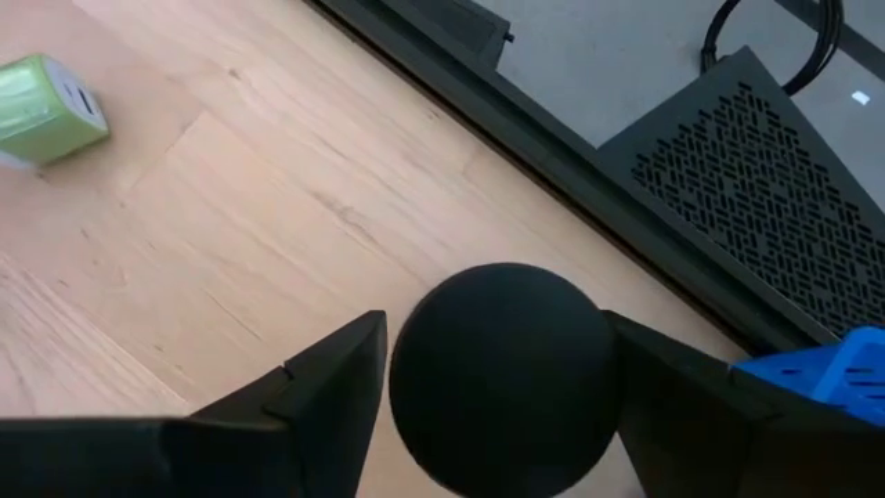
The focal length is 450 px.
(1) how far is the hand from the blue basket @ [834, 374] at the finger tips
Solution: Approximately 4.3in.
